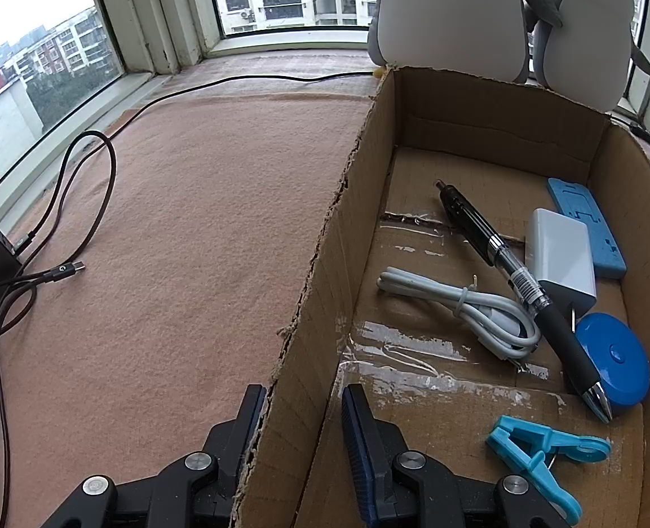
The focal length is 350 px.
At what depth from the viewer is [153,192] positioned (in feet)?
0.76

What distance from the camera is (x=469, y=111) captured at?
0.669ft

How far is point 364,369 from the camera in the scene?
136 millimetres

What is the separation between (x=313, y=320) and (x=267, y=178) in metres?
0.15

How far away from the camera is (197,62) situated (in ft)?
1.47

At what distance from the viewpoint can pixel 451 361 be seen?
0.13 m

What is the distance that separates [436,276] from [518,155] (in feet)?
0.42

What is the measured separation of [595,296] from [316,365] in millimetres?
130

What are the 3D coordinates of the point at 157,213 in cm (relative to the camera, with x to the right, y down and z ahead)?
(-11.3, -3.7, 21.5)

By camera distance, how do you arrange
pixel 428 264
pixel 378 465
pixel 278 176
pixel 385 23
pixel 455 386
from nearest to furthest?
pixel 378 465
pixel 455 386
pixel 428 264
pixel 278 176
pixel 385 23

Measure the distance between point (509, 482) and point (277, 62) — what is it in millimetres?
479

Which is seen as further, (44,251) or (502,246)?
(44,251)

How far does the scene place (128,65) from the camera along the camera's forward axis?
0.40 m

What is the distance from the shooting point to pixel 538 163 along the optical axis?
20.9cm

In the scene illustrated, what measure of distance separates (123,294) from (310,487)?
144 mm

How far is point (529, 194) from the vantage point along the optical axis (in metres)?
0.20

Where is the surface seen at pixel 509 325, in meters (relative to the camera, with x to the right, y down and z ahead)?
(0.077, 0.024, 0.128)

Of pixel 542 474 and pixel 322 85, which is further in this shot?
pixel 322 85

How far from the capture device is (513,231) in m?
0.18

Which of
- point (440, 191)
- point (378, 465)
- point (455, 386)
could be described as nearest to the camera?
point (378, 465)

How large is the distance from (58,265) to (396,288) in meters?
0.23

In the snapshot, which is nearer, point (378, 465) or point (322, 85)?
point (378, 465)

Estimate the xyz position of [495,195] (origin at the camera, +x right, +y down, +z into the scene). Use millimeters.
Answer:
(107, -46, 199)
